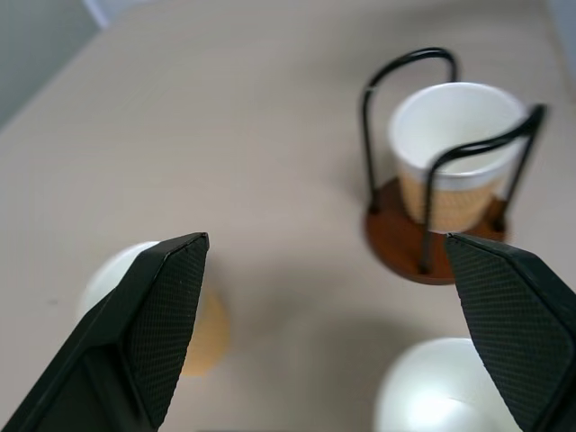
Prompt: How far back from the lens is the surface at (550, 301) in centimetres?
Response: 6.4

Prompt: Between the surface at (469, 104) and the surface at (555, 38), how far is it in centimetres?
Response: 24.5

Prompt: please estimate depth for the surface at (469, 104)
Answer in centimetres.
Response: 22.4

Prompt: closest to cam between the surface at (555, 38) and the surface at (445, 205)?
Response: surface at (445, 205)

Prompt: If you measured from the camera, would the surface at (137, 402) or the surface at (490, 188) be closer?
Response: surface at (137, 402)

